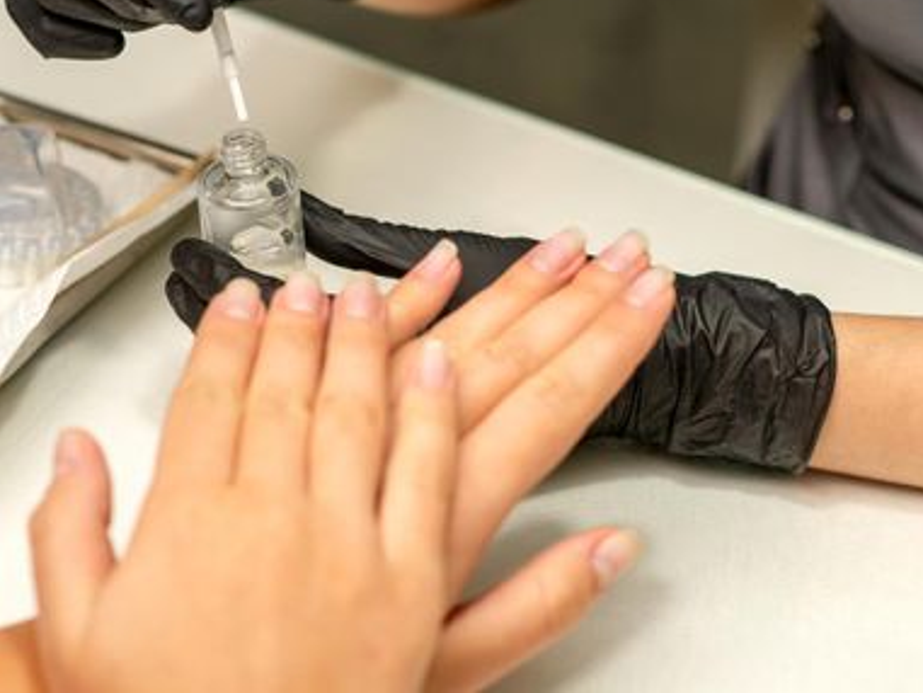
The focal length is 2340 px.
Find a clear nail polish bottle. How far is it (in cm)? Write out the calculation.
Pixel: (253, 204)
Edges: (228, 134), (277, 275)
Size in the image = sqrt((277 - 228)**2 + (275 - 134)**2) = 149 px
Physical size ~ 4.9 cm
Depth = focal length * physical size / size in the image = 2340 * 4.9 / 149 = 77.0 cm
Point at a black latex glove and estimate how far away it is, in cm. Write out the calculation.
Pixel: (686, 379)
Edges: (182, 243), (827, 398)
Size in the image = sqrt((827 - 182)**2 + (398 - 243)**2) = 663 px
Physical size ~ 21.5 cm
Depth = focal length * physical size / size in the image = 2340 * 21.5 / 663 = 75.9 cm
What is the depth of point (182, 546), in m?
0.634
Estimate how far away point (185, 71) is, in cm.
95.0
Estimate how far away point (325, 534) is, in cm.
64.2
